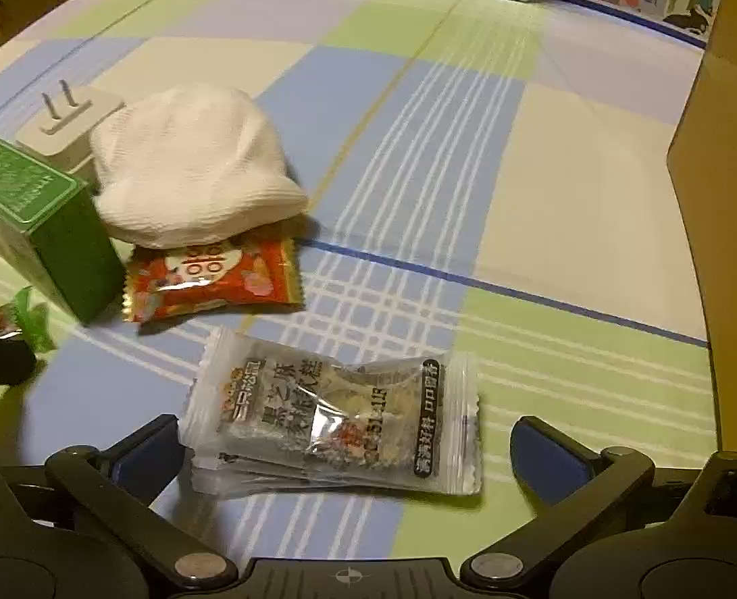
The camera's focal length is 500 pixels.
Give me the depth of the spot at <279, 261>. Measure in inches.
Approximately 7.6 in.

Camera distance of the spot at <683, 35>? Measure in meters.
It's 0.363 m away.

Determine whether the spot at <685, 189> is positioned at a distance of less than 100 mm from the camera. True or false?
False

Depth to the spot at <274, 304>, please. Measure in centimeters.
18.9 cm or so.

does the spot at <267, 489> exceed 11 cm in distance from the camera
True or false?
True

